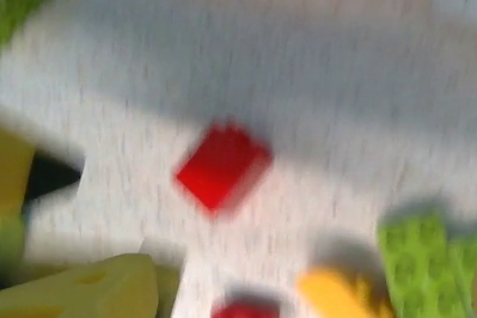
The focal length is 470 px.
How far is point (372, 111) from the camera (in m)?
0.259
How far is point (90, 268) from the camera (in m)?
0.082
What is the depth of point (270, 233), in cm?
25.8
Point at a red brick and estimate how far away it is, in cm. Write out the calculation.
Position in the image: (221, 166)
Edges: (195, 199), (250, 134)
Size in pixels = sqrt((250 - 195)^2 + (199 - 134)^2) = 85 px
Real size: about 4.3 cm
Depth = focal length * real size / size in pixels = 470 * 4.3 / 85 = 23.8 cm
